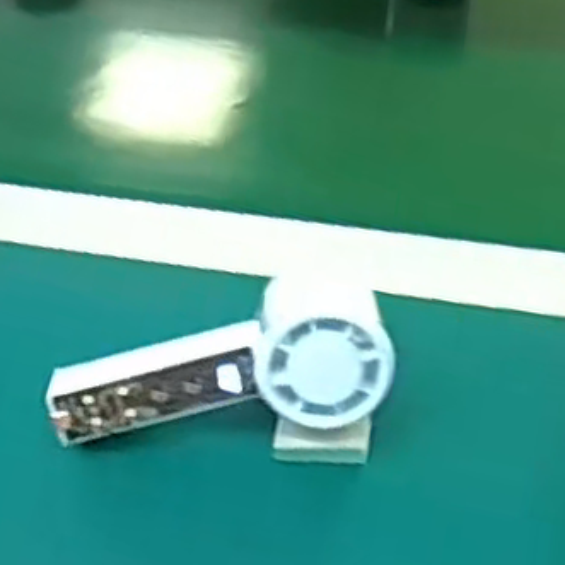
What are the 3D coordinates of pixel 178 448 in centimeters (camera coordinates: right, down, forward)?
(-4.9, 7.6, 51.7)

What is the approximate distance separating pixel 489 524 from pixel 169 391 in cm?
15.4

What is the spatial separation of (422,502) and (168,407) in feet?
0.405

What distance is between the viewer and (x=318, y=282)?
20.34 inches

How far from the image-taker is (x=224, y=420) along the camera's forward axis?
1.705 ft

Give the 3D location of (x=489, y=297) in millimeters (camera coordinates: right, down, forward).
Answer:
(95, 6, 511)

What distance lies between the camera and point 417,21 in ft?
2.480

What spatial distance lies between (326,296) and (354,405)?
55 millimetres

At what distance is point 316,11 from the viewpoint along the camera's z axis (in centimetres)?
136.7

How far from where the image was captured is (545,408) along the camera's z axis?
1.662ft

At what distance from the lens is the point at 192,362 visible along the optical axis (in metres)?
0.487

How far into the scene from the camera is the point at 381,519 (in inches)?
20.13

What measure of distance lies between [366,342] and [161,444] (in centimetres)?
11.5

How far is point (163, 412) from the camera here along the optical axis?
19.53 inches

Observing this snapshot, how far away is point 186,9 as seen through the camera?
1.218 metres

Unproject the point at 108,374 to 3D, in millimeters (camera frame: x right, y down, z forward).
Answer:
(-78, 41, 492)
